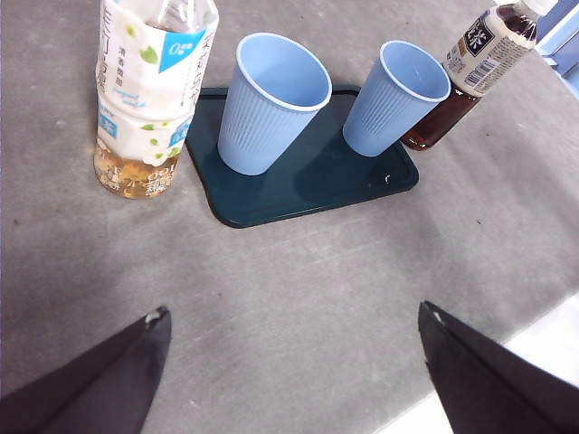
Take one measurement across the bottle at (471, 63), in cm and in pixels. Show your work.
True size ≈ 5.8 cm
Endpoints: (454, 45), (492, 84)
Size in the image = √((492 − 454)² + (84 − 45)²) = 54 px
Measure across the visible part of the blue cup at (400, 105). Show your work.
True size ≈ 6.9 cm
Endpoints: (363, 87), (423, 117)
Size in the image = √((423 − 363)² + (117 − 87)²) = 67 px
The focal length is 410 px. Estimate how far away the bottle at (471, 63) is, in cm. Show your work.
Distance = focal length × true size / size in the image = 410 × 5.8 / 54 = 44.0 cm
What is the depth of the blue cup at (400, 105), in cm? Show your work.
Distance = focal length × true size / size in the image = 410 × 6.9 / 67 = 42.2 cm
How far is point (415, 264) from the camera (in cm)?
43.7
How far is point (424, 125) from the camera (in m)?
0.51
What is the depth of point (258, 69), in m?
0.36
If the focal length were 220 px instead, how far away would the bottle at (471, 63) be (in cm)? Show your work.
Distance = focal length × true size / size in the image = 220 × 5.8 / 54 = 23.6 cm
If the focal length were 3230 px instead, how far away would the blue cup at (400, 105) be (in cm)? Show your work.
Distance = focal length × true size / size in the image = 3230 × 6.9 / 67 = 332.6 cm
